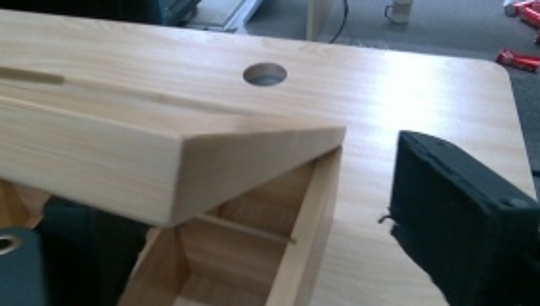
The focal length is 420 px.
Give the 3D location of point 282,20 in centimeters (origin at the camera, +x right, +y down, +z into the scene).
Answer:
(5.8, -64.3, 199.2)

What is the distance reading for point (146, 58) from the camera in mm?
502

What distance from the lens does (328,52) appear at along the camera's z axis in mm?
500

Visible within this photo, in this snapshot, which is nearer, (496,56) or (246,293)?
(246,293)

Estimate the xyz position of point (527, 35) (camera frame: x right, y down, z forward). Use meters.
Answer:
(1.105, -0.510, 1.854)

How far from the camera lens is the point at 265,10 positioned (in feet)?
6.834

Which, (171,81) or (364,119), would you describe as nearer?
(364,119)

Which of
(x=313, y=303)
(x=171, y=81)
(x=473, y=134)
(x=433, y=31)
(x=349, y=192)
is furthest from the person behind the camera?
(x=433, y=31)

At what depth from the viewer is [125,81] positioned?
1.527 ft

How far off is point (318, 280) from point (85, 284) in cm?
22.9

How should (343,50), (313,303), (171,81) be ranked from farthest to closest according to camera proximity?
(343,50)
(171,81)
(313,303)

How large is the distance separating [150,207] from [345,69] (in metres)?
0.433

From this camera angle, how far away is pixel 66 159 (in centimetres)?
6.5

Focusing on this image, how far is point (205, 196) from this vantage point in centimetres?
7.1

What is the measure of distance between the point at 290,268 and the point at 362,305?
89 mm

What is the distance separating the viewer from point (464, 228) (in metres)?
0.076

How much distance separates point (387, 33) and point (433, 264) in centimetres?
196.6

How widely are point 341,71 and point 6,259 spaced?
438 millimetres

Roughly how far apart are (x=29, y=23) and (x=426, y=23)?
5.871ft

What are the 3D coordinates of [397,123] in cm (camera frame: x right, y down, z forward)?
(11.9, -2.8, 40.1)

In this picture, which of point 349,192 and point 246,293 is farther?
point 349,192

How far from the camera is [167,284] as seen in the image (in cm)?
25.5

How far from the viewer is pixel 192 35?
0.542 m
